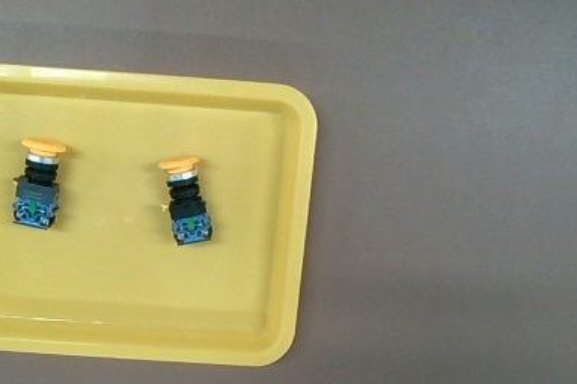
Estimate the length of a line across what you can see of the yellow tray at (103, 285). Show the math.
Physical size ~ 26.4 cm
Edge pixels: (111, 356), (130, 73)
Size in the image = sqrt((130 - 111)**2 + (356 - 73)**2) = 284 px
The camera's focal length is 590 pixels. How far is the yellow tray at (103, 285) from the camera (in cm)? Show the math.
Distance from the camera = focal length * physical size / size in the image = 590 * 26.4 / 284 = 54.8 cm
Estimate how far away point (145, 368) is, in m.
0.597
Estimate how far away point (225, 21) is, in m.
0.522
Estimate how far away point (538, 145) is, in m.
0.549
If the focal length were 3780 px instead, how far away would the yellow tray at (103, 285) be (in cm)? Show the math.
Distance from the camera = focal length * physical size / size in the image = 3780 * 26.4 / 284 = 351.4 cm
